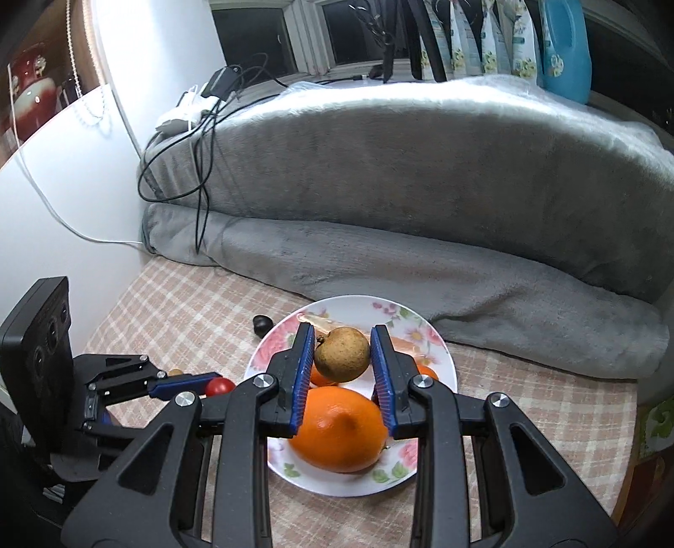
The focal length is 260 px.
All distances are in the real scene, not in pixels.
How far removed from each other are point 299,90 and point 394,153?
0.149m

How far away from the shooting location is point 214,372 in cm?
16.7

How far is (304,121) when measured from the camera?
7.94 inches

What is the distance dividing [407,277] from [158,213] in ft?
1.571

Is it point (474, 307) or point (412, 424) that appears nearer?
point (412, 424)

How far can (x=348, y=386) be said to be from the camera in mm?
218

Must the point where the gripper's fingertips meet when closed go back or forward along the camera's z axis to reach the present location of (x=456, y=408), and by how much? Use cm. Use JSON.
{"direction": "back", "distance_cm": 6.5}

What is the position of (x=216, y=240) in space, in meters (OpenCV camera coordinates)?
(-0.175, -0.037, 0.338)

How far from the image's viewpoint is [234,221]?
33.2 cm

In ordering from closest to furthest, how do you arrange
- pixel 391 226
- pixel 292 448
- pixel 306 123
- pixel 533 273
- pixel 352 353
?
pixel 352 353
pixel 292 448
pixel 533 273
pixel 306 123
pixel 391 226

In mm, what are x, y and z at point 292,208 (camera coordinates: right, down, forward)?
(-55, -67, 294)

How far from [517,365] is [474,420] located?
18.4 cm

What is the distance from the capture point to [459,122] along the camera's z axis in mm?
145

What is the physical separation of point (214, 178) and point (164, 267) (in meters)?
0.228

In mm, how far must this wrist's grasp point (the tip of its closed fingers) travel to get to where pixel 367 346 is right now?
15

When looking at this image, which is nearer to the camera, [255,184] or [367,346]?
[367,346]

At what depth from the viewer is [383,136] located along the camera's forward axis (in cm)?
18.2

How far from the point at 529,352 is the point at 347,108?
26.1cm

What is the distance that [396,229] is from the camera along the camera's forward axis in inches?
9.67

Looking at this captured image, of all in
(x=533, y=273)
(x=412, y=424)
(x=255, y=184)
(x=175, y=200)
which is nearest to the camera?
(x=412, y=424)

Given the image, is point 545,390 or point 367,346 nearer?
point 367,346

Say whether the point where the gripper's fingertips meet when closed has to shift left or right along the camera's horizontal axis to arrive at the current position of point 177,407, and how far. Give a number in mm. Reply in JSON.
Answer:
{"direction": "left", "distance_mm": 51}

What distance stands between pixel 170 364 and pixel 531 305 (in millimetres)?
405

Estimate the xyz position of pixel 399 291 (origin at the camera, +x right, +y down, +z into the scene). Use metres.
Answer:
(0.057, 0.024, 0.241)

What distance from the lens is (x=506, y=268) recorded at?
0.608 ft

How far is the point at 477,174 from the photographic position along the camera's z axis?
166 millimetres

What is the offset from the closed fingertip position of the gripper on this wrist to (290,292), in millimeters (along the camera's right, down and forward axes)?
(-62, -4, 189)
